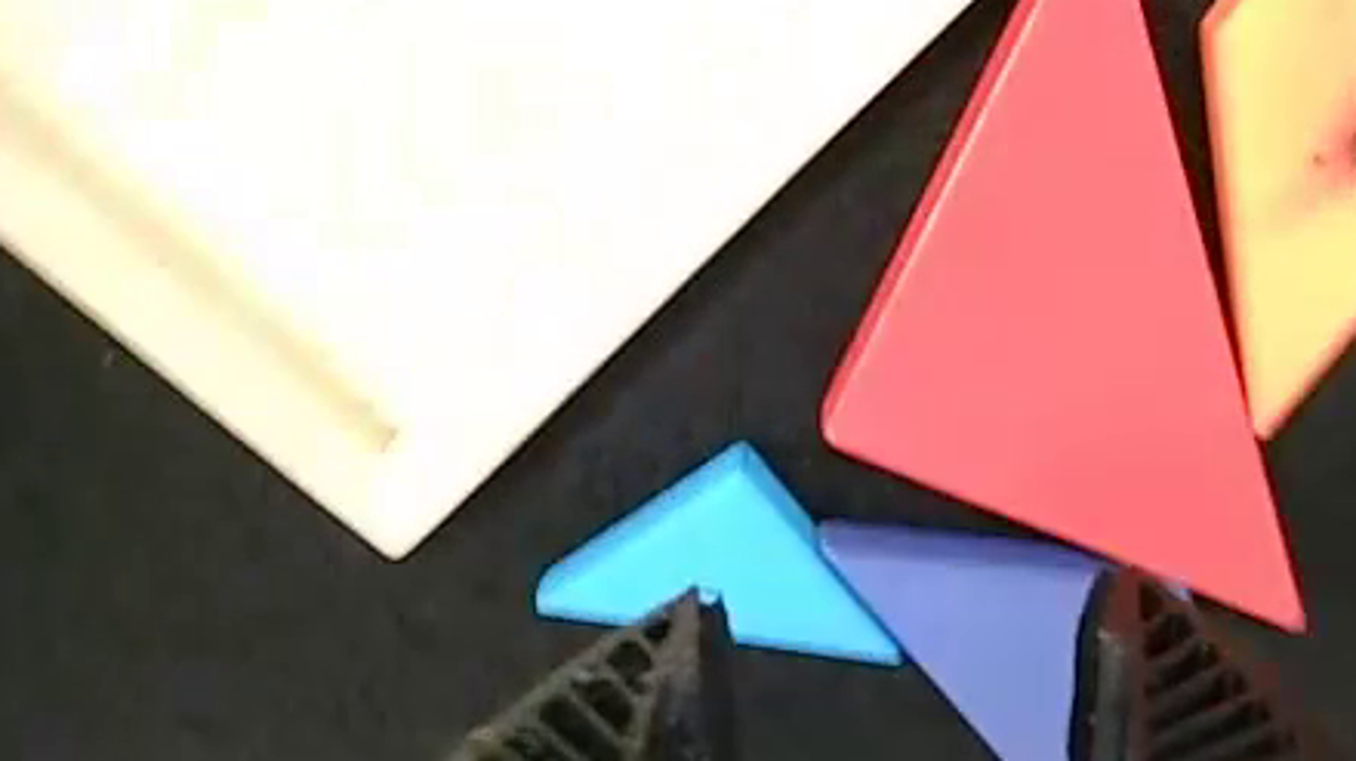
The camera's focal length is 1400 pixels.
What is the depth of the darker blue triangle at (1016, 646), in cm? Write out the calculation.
Real size ≈ 2.8 cm
Opposite edges: (952, 704), (1104, 569)
Apparent size = √((1104 − 952)² + (704 − 569)²) = 203 px
Distance from the camera = focal length × real size / apparent size = 1400 × 2.8 / 203 = 19.3 cm
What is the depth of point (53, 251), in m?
0.16
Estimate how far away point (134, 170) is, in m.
0.16
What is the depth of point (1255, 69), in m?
0.15
